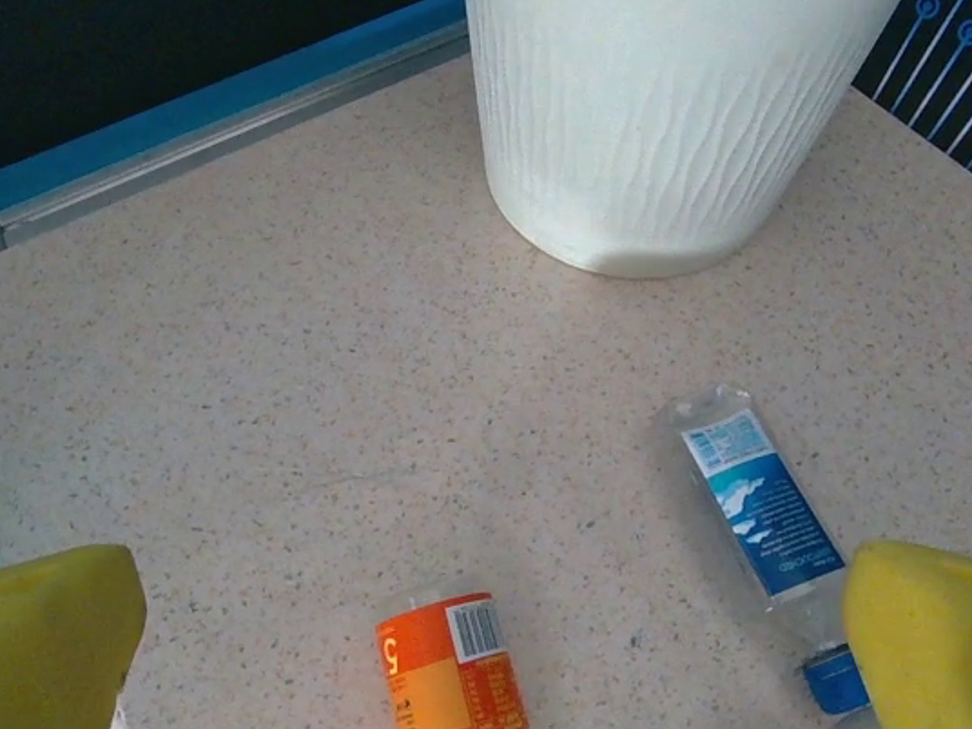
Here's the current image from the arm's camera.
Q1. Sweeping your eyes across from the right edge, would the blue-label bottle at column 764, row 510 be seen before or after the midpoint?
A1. Before

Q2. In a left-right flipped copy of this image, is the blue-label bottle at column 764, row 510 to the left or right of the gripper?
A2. Left

